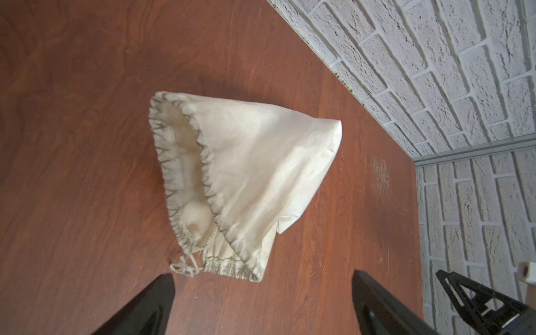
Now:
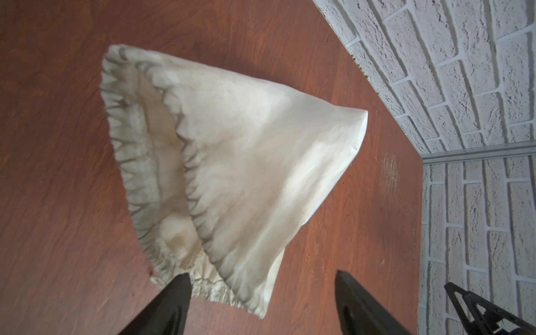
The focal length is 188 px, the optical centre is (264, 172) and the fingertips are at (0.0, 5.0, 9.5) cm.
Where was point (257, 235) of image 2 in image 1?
[252, 214]
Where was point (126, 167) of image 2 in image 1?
[164, 165]
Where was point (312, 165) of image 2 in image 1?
[293, 164]
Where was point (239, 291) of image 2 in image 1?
[241, 253]
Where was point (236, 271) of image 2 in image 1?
[238, 239]
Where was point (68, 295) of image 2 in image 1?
[108, 277]
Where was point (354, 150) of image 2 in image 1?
[330, 152]
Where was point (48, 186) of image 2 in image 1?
[94, 192]
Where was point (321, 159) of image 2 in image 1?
[300, 159]
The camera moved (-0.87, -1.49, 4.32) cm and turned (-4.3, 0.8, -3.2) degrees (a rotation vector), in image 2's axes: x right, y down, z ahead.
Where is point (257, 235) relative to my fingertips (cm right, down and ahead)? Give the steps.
Same point in image 1: (252, 214)
Lens distortion: small
Without the rotation = (252, 214) rotated by (4.3, -0.8, 3.2) degrees = (248, 199)
Parallax in y = 199 − 235 = -36 px
Pixels from centre = 199 − 172 = 27 px
Depth = (focal length × move down − pixels from centre × move ahead) / parallax = (188 × (-1.49) − 27 × 4.32) / (-36) = (-280.12 − 116.64) / (-36) = -396.76 / (-36) = 11.0 cm
Right of the camera ≈ -0.4 cm
Down from the camera ≈ 3.4 cm
From the fingertips = (right, down, depth) − fingertips = (-0.4, 3.4, 11.0) − (0.0, 5.0, 9.5) = (-0.4, -1.6, 1.5) cm
Between the fingers? no
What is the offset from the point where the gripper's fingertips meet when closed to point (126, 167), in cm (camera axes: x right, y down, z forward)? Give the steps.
Same point in image 1: (164, 165)
Lens distortion: small
Without the rotation = (164, 165) rotated by (4.3, -0.8, 3.2) degrees = (161, 145)
Parallax in x = 161 − 126 = 35 px
Pixels from centre = 161 − 264 = -103 px
Depth = (focal length × move right − pixels from centre × move ahead) / parallax = (188 × (-0.87) − (-103) × 4.32) / 35 = (-163.56 − (-444.96)) / 35 = 281.4 / 35 = 8.0 cm
Right of the camera = (x − centre x) × depth / focal length = (126 − 264) × 8.0 / 188 = -5.9 cm
Down from the camera = (y − centre y) × depth / focal length = (167 − 172) × 8.0 / 188 = -0.2 cm
From the fingertips = (right, down, depth) − fingertips = (-5.9, -0.2, 8.0) − (0.0, 5.0, 9.5) = (-5.9, -5.2, -1.5) cm
Between the fingers? no
